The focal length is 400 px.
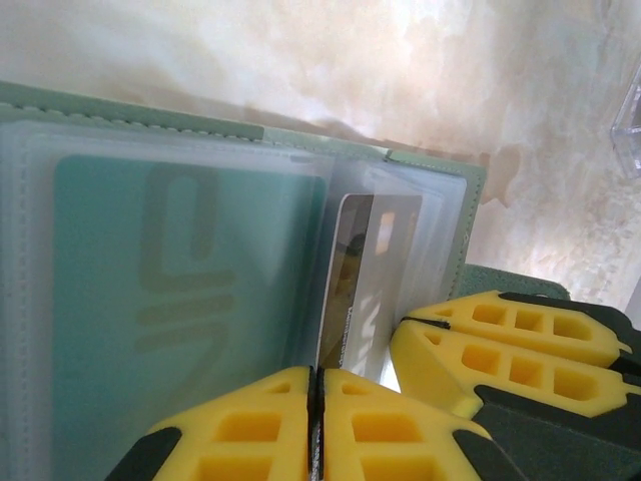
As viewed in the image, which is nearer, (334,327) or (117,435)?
(117,435)

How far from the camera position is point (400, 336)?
0.131 meters

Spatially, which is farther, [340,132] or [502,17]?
[502,17]

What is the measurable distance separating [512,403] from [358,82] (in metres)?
0.089

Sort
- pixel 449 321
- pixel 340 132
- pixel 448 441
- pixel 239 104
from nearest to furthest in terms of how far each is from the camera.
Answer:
1. pixel 448 441
2. pixel 239 104
3. pixel 340 132
4. pixel 449 321

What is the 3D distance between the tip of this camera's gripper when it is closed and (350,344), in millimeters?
22

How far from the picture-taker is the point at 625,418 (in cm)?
9.1

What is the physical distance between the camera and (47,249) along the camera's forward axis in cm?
6.0

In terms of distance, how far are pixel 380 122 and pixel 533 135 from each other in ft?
0.355

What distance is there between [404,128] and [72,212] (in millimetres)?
92

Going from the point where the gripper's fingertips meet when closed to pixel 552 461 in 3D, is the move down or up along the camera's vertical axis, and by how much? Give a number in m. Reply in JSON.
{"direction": "down", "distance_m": 0.017}

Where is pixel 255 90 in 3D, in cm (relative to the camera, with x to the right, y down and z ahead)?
(-1.2, -3.2, 8.3)

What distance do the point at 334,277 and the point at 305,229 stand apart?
1.5 centimetres

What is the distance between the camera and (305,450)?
60 millimetres

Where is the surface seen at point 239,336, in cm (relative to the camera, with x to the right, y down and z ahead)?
(-1.7, 2.1, 8.9)

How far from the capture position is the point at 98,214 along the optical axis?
0.204 feet

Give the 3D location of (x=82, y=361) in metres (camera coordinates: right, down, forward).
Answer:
(-0.040, 0.020, 0.067)

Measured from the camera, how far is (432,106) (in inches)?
4.86

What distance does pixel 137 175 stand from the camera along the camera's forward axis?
0.064 metres

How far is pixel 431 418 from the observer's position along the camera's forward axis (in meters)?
0.067

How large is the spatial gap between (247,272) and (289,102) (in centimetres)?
3.9

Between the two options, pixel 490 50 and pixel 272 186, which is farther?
pixel 490 50

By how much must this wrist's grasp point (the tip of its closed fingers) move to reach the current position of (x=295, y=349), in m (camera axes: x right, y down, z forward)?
(-0.006, -0.006, 0.012)

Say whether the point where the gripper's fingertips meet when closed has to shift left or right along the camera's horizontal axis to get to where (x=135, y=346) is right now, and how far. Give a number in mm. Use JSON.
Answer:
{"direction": "left", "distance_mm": 34}

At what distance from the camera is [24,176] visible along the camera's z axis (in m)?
0.056

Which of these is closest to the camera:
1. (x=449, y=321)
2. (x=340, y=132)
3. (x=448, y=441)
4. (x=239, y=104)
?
(x=448, y=441)

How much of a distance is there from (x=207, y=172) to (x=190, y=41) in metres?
0.024
